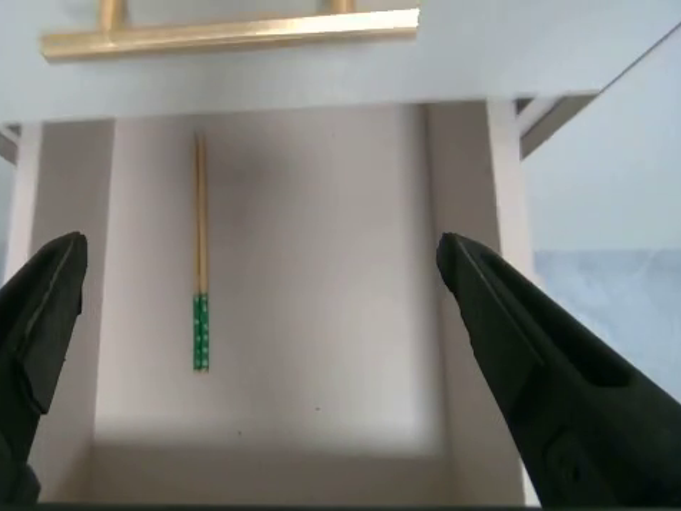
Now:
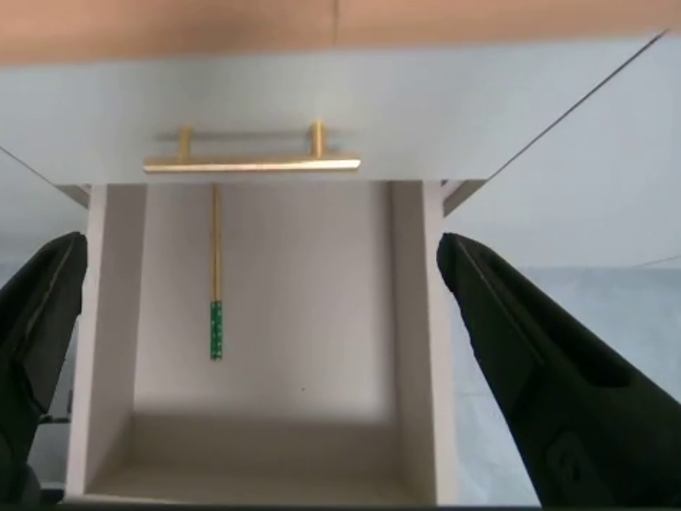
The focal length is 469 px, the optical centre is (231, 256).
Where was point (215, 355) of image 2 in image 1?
[199, 366]
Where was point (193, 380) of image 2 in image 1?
[172, 397]
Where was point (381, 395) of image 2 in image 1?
[424, 417]
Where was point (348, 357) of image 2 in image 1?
[377, 365]
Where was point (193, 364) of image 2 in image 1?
[171, 378]
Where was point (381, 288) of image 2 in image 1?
[420, 272]
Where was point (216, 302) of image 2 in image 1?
[201, 295]
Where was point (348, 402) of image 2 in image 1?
[378, 427]
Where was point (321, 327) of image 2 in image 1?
[340, 325]
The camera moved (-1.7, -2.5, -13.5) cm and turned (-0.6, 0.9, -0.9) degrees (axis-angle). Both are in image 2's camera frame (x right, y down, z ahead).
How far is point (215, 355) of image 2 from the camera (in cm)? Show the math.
Same point in image 1: (199, 366)
Lens distortion: small
With the camera's turn undone = (199, 366) rotated by (0.6, -0.9, 0.9) degrees = (190, 360)
Disparity in x = 190 - 215 = -25 px
Pixels from centre = 190 - 231 = -41 px
Depth = (focal length · move right - pixels from centre · move ahead) / disparity = (469 · (-1.7) - (-41) · (-13.5)) / (-25) = (-797.3 - 553.5) / (-25) = -1350.8 / (-25) = 54.0 cm
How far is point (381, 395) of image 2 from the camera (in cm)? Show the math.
Same point in image 1: (424, 417)
Lens distortion: small
With the camera's turn undone = (424, 417) rotated by (0.6, -0.9, 0.9) degrees = (412, 413)
Disparity in x = 412 - 381 = 31 px
Pixels from centre = 412 - 231 = 181 px
Depth = (focal length · move right - pixels from centre · move ahead) / disparity = (469 · (-1.7) - 181 · (-13.5)) / 31 = (-797.3 - (-2443.5)) / 31 = 1646.2 / 31 = 53.1 cm
